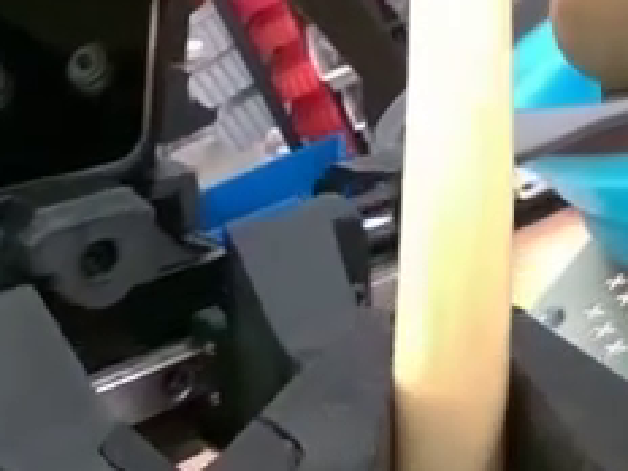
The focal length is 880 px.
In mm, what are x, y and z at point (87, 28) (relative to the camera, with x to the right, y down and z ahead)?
(-38, -35, 148)

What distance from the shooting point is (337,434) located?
0.238 feet

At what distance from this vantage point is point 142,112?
0.163 metres

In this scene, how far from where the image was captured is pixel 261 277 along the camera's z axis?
0.472ft

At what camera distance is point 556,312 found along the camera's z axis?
0.288 m

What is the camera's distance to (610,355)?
257mm

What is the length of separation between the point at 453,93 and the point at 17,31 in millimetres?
88

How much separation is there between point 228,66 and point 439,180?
271.3 centimetres

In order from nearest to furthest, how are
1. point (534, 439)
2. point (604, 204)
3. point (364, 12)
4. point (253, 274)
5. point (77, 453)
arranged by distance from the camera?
point (534, 439) < point (77, 453) < point (253, 274) < point (604, 204) < point (364, 12)

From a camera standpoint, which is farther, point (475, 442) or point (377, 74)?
point (377, 74)

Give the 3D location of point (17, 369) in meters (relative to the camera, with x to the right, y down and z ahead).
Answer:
(-0.039, 0.018, 0.119)

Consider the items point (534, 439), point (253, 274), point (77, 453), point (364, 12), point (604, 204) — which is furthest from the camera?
point (364, 12)

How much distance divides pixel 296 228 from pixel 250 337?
2.0 cm

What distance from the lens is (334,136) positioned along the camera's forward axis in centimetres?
262.2

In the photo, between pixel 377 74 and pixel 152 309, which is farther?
pixel 377 74

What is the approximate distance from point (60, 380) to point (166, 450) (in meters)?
0.045

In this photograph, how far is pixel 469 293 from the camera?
0.080 metres

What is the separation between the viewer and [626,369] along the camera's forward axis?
0.248 metres

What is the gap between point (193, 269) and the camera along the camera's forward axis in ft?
0.529

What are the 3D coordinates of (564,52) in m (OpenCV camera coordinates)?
(0.081, -0.059, 0.280)

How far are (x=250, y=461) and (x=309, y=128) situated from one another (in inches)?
106.38

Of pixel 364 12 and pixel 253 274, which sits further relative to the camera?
pixel 364 12
